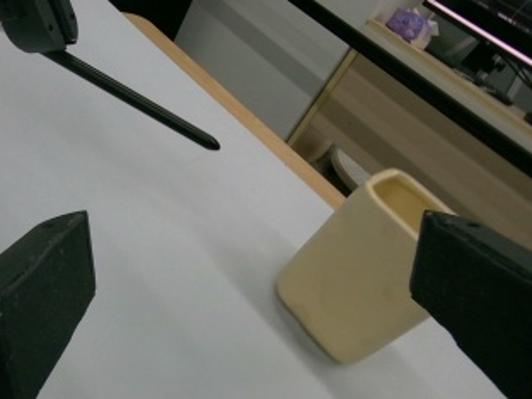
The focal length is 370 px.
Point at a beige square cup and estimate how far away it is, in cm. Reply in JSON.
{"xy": [343, 282], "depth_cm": 22.9}
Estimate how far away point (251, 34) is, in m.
1.54
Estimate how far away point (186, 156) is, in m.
0.36
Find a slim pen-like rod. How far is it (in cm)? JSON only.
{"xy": [60, 57], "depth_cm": 17.9}
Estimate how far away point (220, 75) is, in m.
1.68
